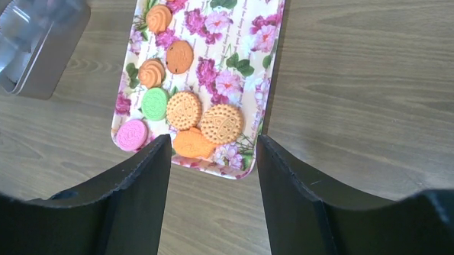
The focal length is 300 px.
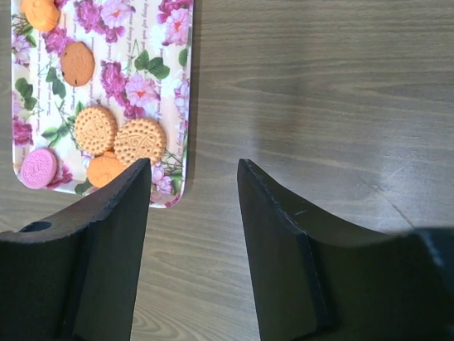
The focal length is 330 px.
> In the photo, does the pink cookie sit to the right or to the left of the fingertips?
Left
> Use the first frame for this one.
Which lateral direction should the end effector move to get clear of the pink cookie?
Right
